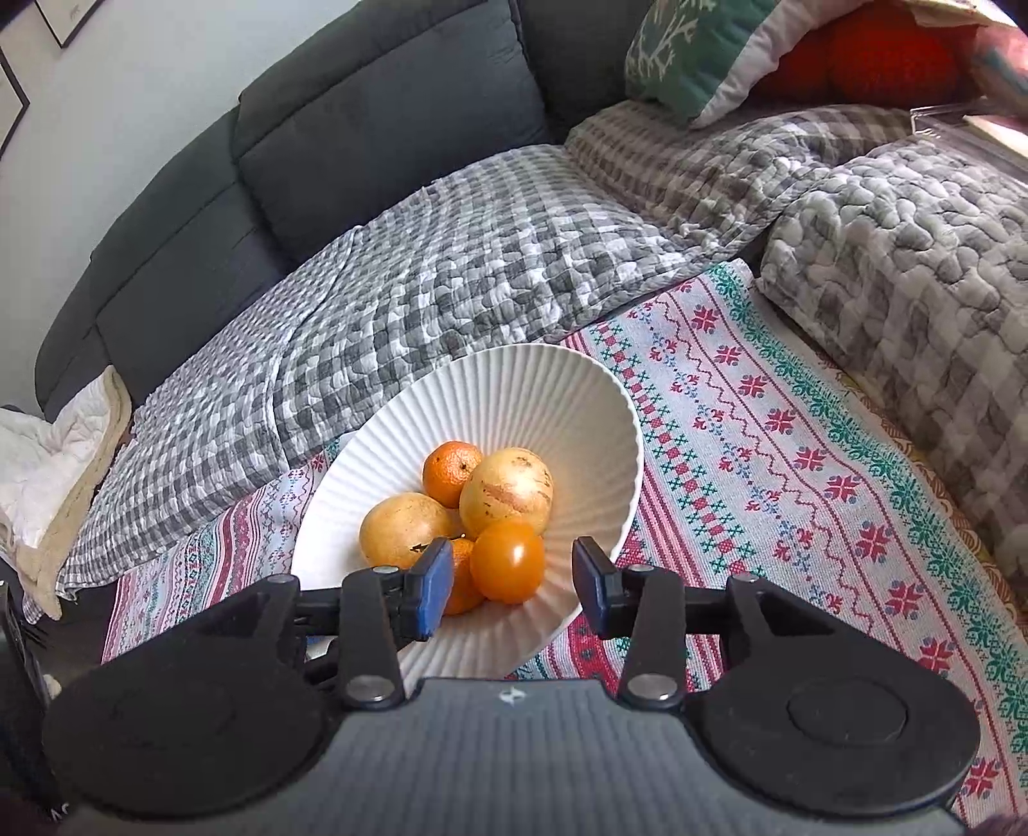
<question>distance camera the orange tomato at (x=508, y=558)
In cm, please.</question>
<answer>I'd estimate 18.4 centimetres.</answer>
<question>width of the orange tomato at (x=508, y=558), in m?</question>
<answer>0.030 metres, roughly.</answer>
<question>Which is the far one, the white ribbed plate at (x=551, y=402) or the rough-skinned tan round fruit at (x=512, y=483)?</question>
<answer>The white ribbed plate.</answer>
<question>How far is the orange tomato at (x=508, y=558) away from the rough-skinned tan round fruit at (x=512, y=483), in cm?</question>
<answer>Looks like 3.8 centimetres.</answer>
